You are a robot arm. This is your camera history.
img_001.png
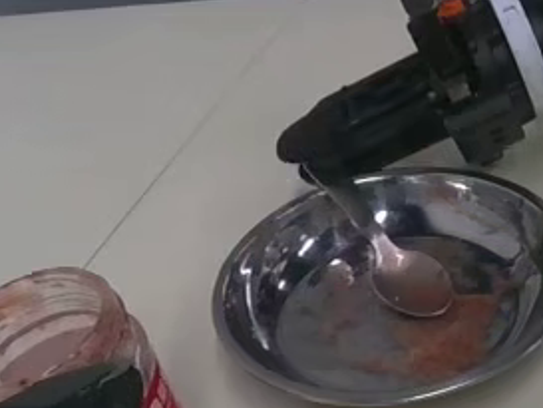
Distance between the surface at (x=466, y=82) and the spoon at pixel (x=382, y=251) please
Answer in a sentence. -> My estimate is 76 mm.
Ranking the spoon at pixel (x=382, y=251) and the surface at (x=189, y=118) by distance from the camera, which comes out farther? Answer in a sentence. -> The more distant is the surface at (x=189, y=118).
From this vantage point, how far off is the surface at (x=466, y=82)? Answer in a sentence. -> The camera is 315 mm from the surface at (x=466, y=82).
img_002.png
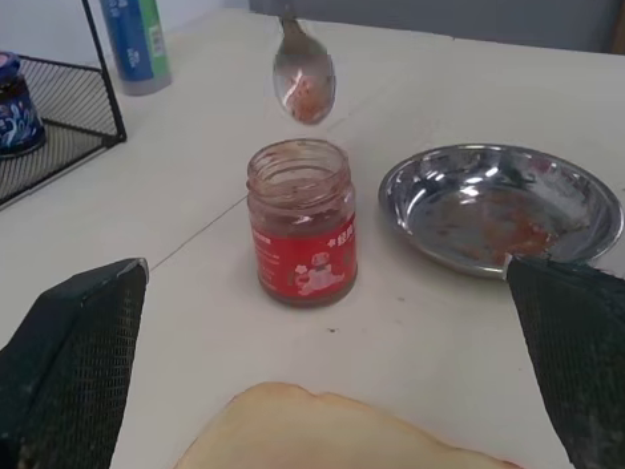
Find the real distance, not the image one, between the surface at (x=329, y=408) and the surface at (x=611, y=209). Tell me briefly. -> Roughly 204 mm in a straight line.
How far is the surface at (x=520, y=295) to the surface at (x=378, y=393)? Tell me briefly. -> About 165 mm.
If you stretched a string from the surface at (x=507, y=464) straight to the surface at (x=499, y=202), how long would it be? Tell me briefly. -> Roughly 187 mm in a straight line.
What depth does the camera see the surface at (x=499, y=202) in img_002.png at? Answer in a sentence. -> Its depth is about 353 mm.
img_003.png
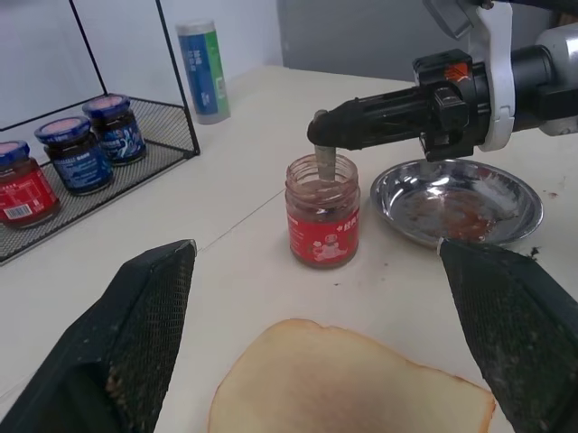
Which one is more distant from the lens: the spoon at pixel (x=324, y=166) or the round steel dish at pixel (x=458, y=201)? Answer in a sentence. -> I think the round steel dish.
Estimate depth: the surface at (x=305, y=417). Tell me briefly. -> Roughly 192 mm.
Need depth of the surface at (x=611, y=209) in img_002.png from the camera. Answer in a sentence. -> Its depth is about 310 mm.
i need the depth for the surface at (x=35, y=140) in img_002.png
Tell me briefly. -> Roughly 468 mm.
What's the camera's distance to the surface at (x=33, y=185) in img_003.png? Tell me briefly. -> About 370 mm.
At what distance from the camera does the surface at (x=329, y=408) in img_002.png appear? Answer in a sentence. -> It's about 230 mm away.
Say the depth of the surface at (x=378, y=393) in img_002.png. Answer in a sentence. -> That's 247 mm.
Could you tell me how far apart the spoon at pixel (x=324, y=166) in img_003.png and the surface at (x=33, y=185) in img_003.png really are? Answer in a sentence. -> It's about 312 mm.
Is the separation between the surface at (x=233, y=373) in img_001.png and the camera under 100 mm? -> Nope
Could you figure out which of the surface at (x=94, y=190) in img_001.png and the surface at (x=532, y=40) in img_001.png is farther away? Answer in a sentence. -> The surface at (x=94, y=190) in img_001.png lies farther out.
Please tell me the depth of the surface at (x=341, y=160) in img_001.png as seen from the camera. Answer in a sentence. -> The depth is 338 mm.
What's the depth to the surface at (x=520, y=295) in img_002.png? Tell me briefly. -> 95 mm.
